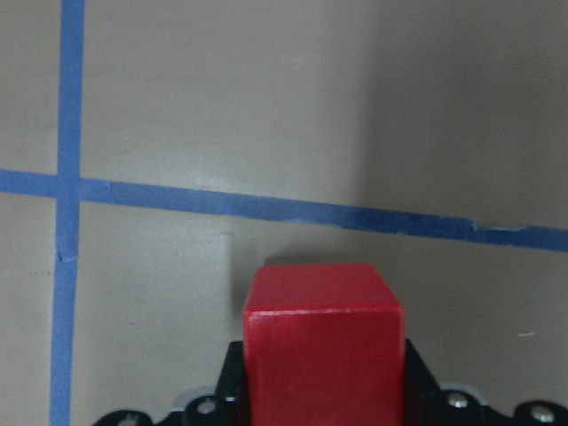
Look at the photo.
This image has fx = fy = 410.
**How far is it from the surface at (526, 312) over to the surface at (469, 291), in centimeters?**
~2.9 cm.

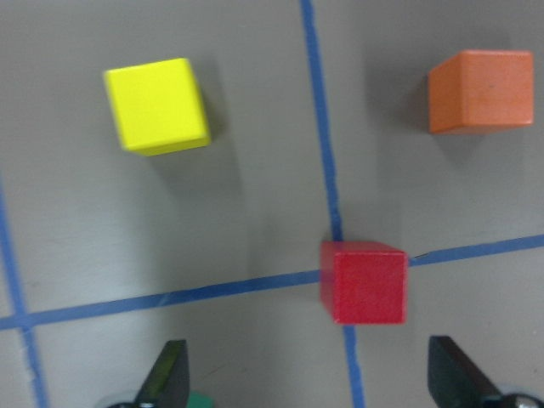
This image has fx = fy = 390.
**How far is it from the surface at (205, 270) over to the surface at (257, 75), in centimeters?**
~16.7 cm.

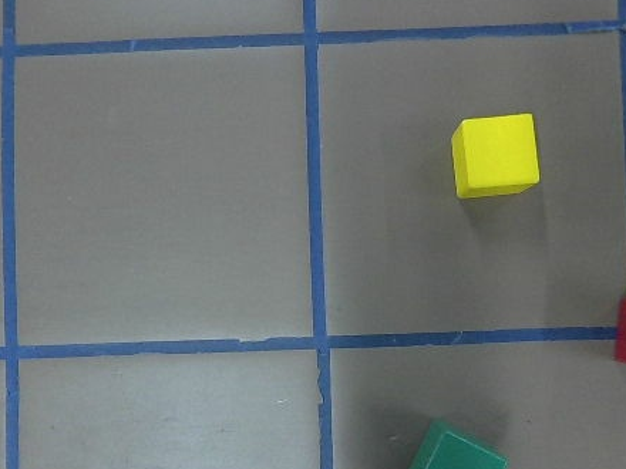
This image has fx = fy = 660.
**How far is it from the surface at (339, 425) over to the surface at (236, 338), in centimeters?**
~10.2 cm.

